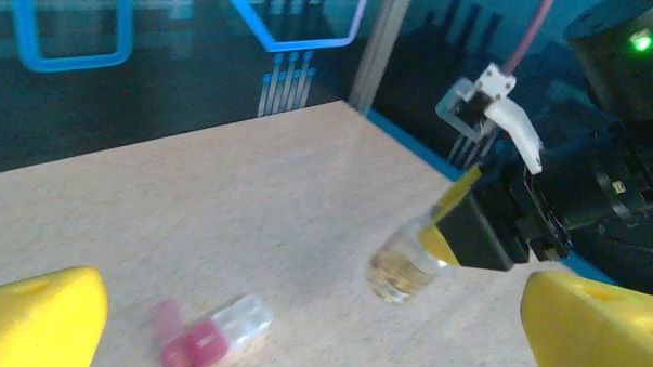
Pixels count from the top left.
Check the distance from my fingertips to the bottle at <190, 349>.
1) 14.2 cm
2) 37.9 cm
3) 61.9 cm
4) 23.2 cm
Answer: 2
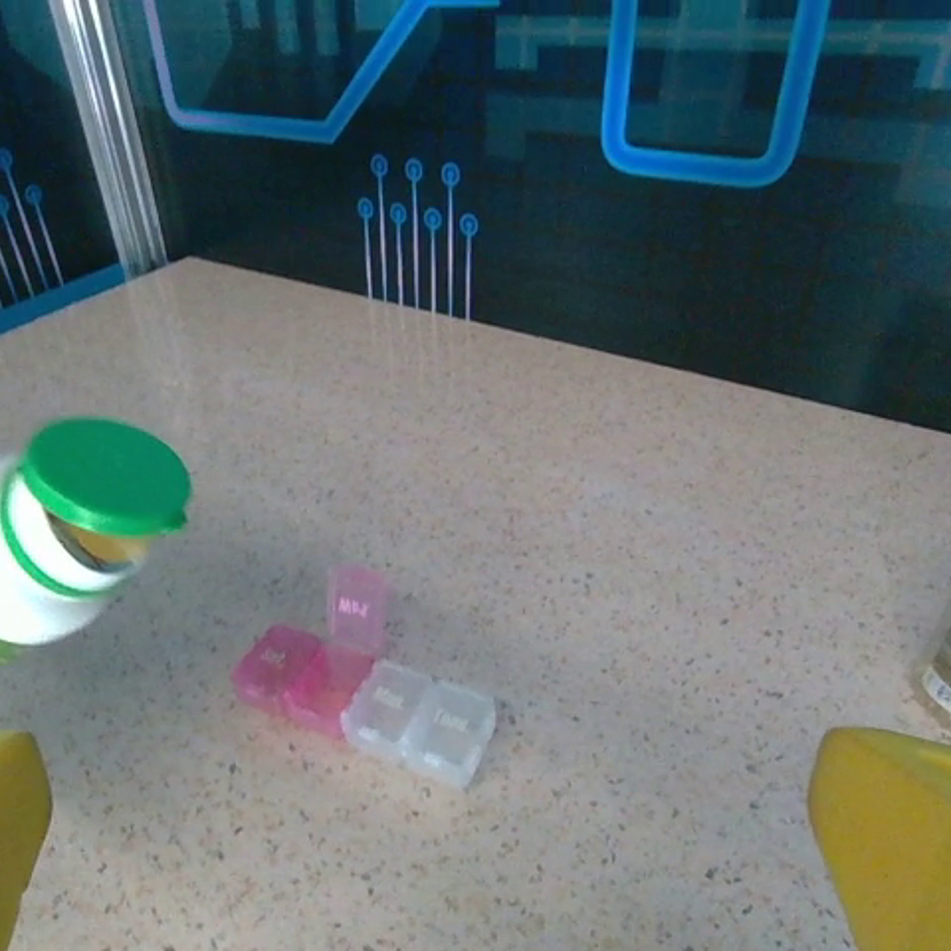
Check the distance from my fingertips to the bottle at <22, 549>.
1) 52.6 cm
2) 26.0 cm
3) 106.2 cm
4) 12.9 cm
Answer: 4
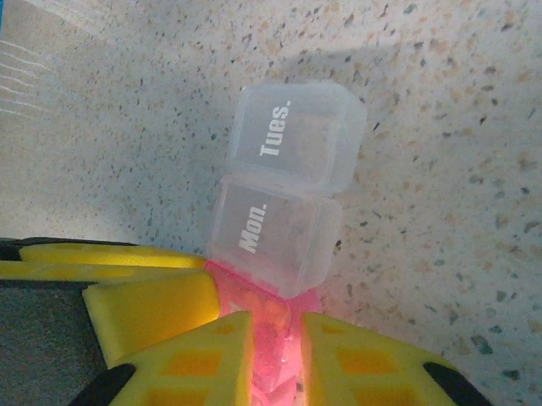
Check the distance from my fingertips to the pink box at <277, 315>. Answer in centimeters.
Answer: 0.6 cm
